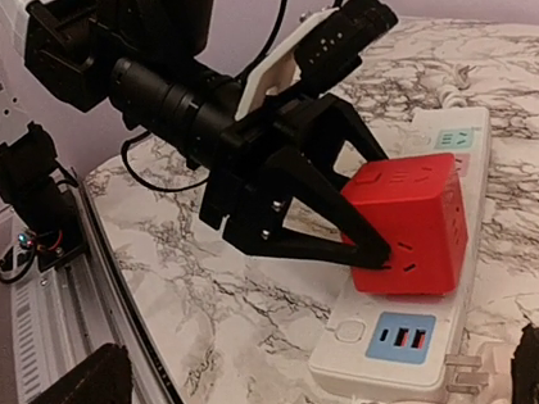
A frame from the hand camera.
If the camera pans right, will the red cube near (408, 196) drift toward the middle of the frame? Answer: yes
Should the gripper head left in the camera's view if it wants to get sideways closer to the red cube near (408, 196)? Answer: no
